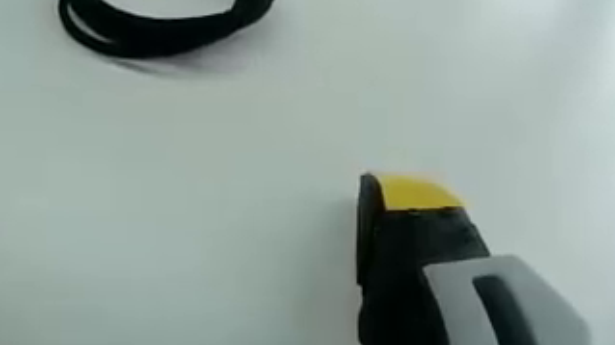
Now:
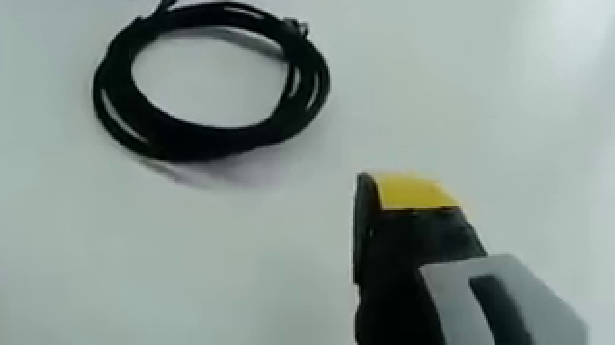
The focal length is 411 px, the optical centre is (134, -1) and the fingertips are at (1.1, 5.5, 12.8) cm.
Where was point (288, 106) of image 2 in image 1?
[243, 3]
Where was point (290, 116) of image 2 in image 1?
[246, 10]
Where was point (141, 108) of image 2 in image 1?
[105, 13]
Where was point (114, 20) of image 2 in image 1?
out of view
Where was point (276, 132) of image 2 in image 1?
[235, 22]
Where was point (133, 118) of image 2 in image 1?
[98, 22]
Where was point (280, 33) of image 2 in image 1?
out of view
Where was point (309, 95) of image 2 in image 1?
out of view
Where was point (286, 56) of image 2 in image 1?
out of view
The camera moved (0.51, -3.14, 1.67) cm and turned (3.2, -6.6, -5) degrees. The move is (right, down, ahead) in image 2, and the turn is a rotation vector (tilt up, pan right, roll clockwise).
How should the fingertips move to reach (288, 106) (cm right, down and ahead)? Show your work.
Match in image 1: (243, 3)
Lens distortion: too large to triangulate
Depth ~ 17.5 cm
Right of the camera ~ 7.0 cm
Down from the camera ~ 4.9 cm
From the fingertips = (right, down, depth) - fingertips = (7.0, 4.9, 17.5) - (1.1, 5.5, 12.8) = (5.9, -0.6, 4.7) cm
Would closing now pinch that exact spot? no
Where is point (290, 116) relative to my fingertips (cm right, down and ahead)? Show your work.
Match in image 1: (246, 10)
Lens distortion: too large to triangulate
Depth ~ 16.4 cm
Right of the camera ~ 6.7 cm
Down from the camera ~ 5.1 cm
From the fingertips = (right, down, depth) - fingertips = (6.7, 5.1, 16.4) - (1.1, 5.5, 12.8) = (5.6, -0.4, 3.6) cm
Would closing now pinch that exact spot? no
